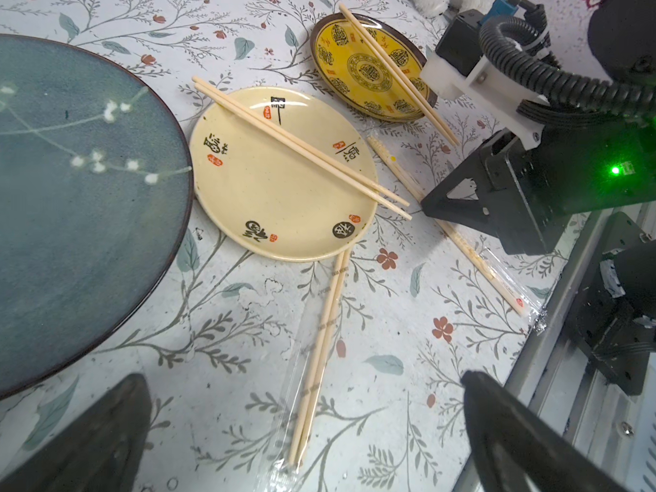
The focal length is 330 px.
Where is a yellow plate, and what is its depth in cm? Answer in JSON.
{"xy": [274, 201], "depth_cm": 24.7}
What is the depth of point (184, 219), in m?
0.197
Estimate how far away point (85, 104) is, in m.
0.224
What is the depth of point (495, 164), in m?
0.207
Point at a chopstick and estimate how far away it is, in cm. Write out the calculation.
Location: (375, 47)
Endpoints: (339, 4), (457, 145)
Apparent span = sqrt((457 - 339)^2 + (145 - 4)^2) = 184 px
Actual span ≈ 19.5 cm
Distance from the camera = focal length * actual span / apparent span = 330 * 19.5 / 184 = 35.0 cm
